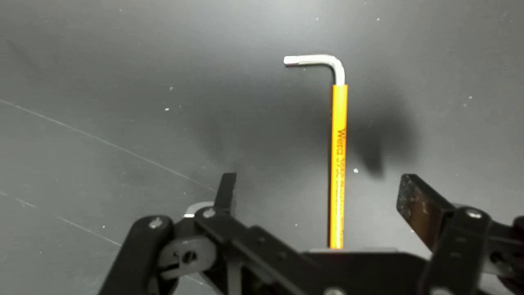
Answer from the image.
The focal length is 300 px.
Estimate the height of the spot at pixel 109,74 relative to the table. approximately 0 millimetres
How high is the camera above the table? approximately 180 millimetres
